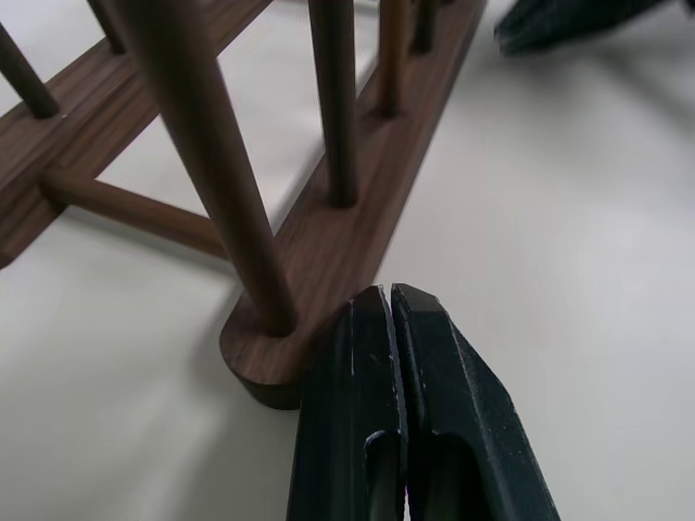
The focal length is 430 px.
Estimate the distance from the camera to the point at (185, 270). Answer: I'd say 124 millimetres.
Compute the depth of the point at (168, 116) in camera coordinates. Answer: 57 millimetres, roughly.
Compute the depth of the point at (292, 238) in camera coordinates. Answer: About 116 millimetres from the camera.
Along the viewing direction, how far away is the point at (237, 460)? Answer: Its depth is about 90 millimetres.
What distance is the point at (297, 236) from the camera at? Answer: Close to 116 millimetres.
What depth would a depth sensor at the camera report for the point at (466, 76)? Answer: Around 164 millimetres.
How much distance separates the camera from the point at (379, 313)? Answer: 80 millimetres, roughly.
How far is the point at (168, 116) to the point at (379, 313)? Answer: About 47 millimetres apart.
